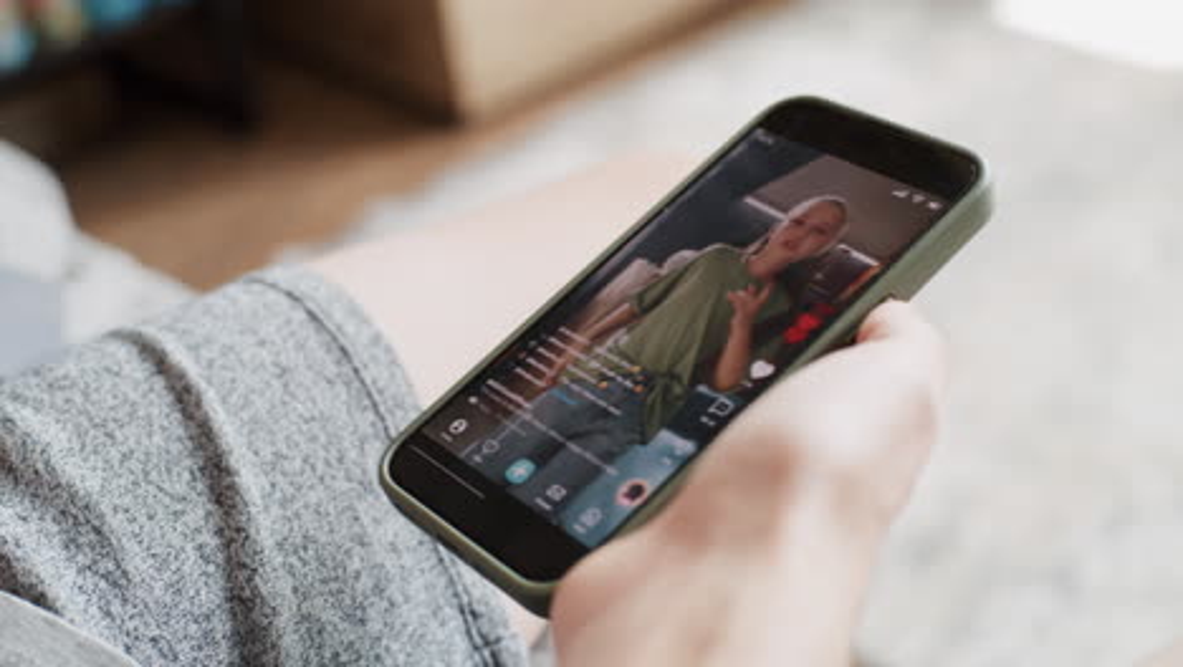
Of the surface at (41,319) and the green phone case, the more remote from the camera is the surface at (41,319).
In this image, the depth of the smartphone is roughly 0.48 m.
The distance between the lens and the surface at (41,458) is 0.48 m.
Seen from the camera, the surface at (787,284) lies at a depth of 0.47 m.
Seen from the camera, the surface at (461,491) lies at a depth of 0.48 m.
